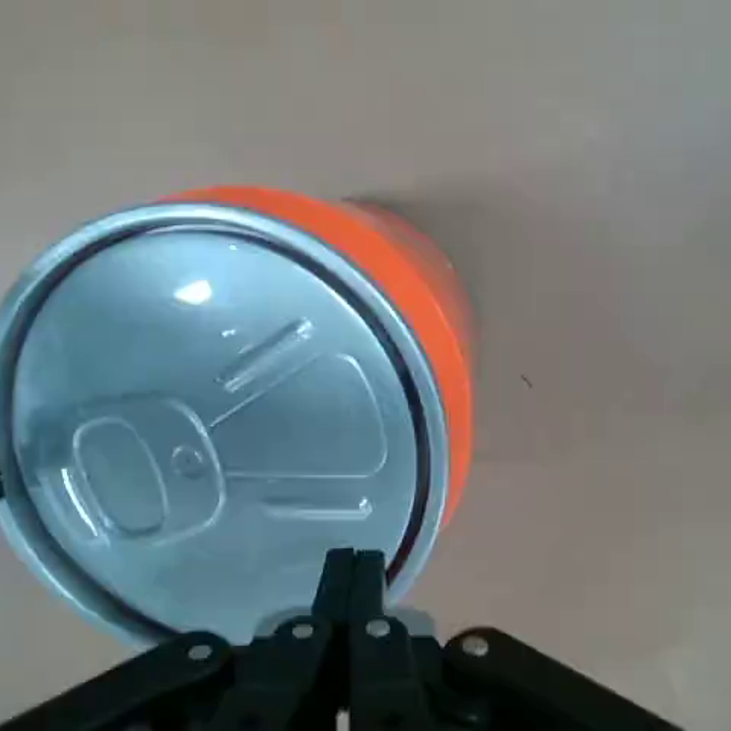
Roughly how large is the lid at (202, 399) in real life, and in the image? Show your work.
Physical span ≈ 14.5 cm
Opposite edges: (149, 207), (264, 620)
Span in pixels = √((264 - 149)² + (620 - 207)²) = 429 px
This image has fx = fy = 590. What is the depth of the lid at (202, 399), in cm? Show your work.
Depth = focal length · physical span / span in pixels = 590 · 14.5 / 429 = 19.9 cm
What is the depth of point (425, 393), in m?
0.18
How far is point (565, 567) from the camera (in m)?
0.41
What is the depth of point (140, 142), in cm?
38.2
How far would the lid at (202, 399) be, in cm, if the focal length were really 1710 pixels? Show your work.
Depth = focal length · physical span / span in pixels = 1710 · 14.5 / 429 = 57.8 cm
